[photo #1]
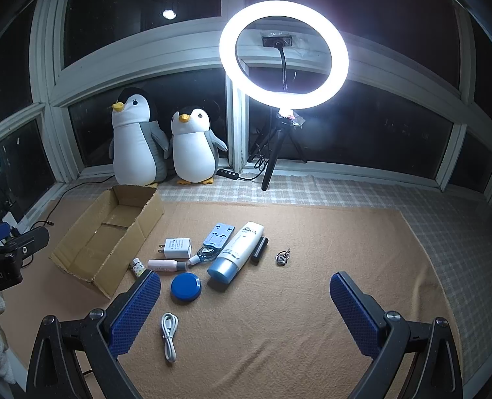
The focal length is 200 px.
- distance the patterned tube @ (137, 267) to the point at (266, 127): 0.49 m
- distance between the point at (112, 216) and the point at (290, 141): 0.56 m
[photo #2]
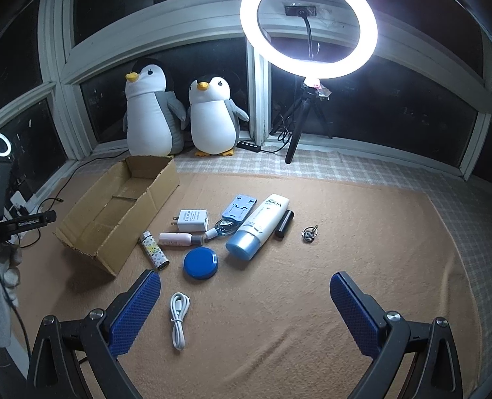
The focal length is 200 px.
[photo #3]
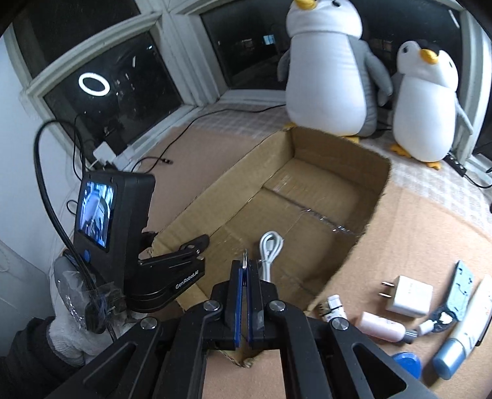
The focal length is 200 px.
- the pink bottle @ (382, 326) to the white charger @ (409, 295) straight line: 0.04 m
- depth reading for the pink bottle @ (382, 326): 0.13 m
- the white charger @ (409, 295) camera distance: 0.13 m
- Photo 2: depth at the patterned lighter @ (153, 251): 0.29 m
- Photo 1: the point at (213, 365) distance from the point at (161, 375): 0.08 m
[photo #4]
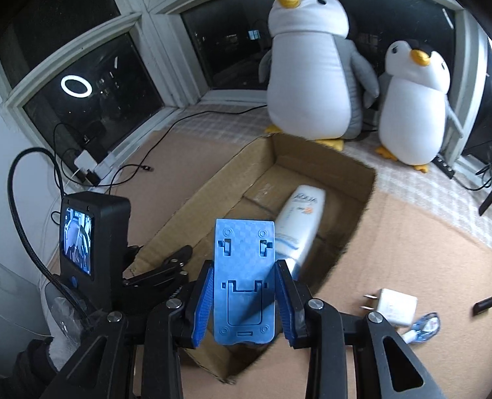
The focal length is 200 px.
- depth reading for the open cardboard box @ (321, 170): 0.26 m
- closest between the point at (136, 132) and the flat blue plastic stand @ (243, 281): the flat blue plastic stand @ (243, 281)
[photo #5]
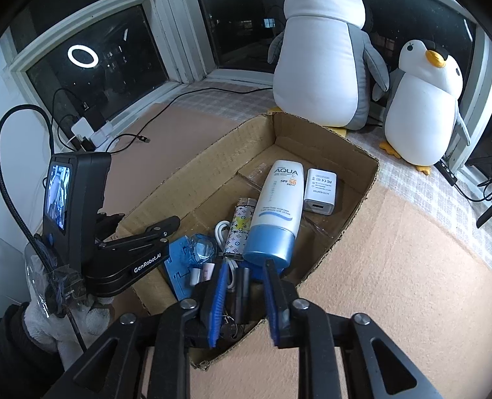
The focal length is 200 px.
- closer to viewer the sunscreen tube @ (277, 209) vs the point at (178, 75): the sunscreen tube @ (277, 209)
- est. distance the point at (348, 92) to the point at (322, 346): 0.31 m
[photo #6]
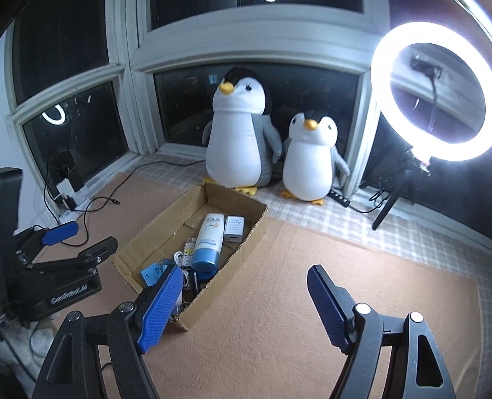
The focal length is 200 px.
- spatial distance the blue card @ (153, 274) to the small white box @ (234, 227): 0.17 m
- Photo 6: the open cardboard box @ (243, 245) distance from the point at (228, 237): 0.07 m
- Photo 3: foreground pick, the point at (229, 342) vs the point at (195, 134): the point at (229, 342)
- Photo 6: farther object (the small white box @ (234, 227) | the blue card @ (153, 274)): the small white box
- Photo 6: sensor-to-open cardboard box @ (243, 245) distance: 0.31 m
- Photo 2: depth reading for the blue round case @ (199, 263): 0.27 m
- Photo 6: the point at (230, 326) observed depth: 0.26 m
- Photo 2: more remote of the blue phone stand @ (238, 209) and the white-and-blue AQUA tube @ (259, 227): the blue phone stand
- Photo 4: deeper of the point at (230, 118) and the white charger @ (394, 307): the point at (230, 118)
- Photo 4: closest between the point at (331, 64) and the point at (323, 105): the point at (331, 64)
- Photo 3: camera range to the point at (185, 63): 0.49 m
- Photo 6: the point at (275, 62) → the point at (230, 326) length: 0.56 m
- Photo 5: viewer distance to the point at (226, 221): 0.22 m
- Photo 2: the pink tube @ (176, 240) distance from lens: 0.30 m
